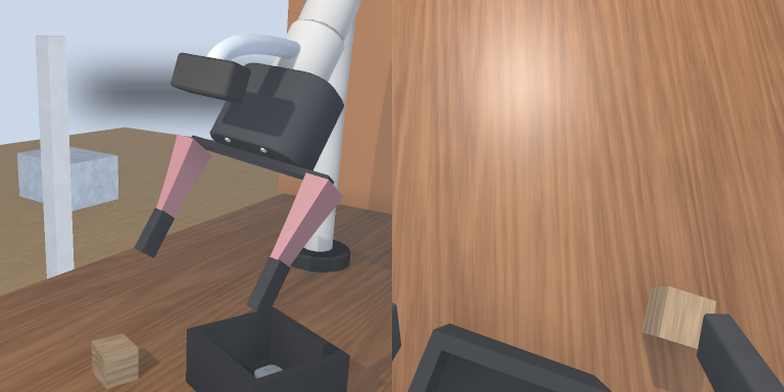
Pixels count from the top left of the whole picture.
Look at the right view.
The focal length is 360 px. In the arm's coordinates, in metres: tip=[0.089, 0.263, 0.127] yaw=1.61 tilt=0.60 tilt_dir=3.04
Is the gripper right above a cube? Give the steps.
Cube: at (676, 315)
Where the gripper would land if it went straight down: (531, 315)
Error right in the picture ~ 0.087 m
Error up in the picture ~ 0.004 m
Picture right, in the arm's axes = (cos(yaw), sin(yaw)) = (cos(1.61), sin(1.61)) = (-0.039, 0.999)
Picture up, in the arm's axes = (-sin(yaw), cos(yaw)) = (-0.999, -0.039)
Move = error right * picture right + error up * picture up = 0.087 * (-0.039, 0.999) + 0.004 * (-0.999, -0.039) = (-0.007, 0.087) m
Goal = tip + move = (0.089, 0.263) + (-0.007, 0.087) = (0.082, 0.350) m
Length of the move = sqrt((-0.007)**2 + 0.087**2) = 0.087 m
Lined up (within 0.02 m)? 0.087 >= 0.02, so no
